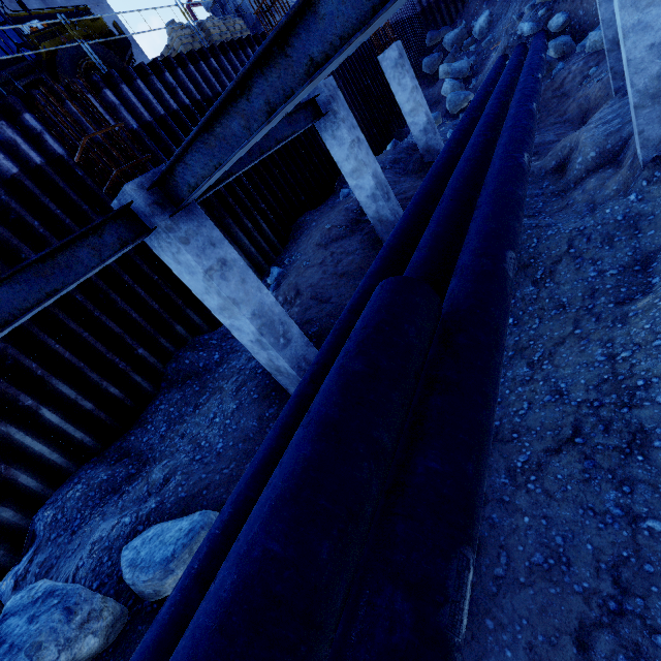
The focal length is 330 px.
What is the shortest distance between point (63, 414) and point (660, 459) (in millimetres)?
9001

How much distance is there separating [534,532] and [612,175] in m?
7.15

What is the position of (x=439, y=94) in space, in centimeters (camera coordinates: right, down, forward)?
(671, -1454, 2036)

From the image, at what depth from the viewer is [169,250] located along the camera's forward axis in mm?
4266

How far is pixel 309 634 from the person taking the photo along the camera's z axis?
150 cm

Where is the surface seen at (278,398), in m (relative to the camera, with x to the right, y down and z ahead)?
(-0.96, 1.25, 6.09)

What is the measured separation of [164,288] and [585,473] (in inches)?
340

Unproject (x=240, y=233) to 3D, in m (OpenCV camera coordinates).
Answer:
(-2.77, -2.96, 10.12)

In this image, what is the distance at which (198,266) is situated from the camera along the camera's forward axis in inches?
167

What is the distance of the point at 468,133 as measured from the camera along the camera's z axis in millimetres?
9320

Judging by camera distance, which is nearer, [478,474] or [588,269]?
[478,474]

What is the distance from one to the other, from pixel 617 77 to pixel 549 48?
338 inches

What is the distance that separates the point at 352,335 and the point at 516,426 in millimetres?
2774

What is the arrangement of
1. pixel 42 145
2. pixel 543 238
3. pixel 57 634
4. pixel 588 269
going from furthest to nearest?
1. pixel 42 145
2. pixel 543 238
3. pixel 588 269
4. pixel 57 634

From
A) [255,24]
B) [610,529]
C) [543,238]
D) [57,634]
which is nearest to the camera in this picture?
[610,529]

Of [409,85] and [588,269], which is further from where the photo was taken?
[409,85]

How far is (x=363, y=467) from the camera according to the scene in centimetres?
196

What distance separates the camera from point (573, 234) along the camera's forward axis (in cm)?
602

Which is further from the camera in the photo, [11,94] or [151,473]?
[11,94]

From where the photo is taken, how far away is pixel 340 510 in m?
1.79

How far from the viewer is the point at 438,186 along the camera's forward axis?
23.5 ft

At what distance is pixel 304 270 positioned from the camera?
29.3ft

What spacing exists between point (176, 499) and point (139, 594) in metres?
1.24
